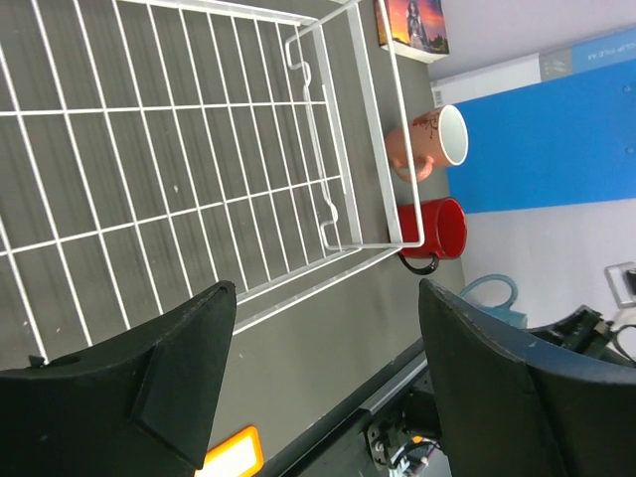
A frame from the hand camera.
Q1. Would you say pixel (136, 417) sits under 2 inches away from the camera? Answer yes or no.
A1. No

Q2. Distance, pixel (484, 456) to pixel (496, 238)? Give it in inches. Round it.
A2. Roughly 28 inches

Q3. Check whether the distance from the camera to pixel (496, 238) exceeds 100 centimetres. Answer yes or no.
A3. No

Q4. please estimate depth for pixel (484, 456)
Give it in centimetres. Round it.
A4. Roughly 9 centimetres

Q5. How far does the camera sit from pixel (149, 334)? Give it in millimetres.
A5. Roughly 92 millimetres

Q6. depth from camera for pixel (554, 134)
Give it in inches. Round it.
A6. Roughly 24 inches

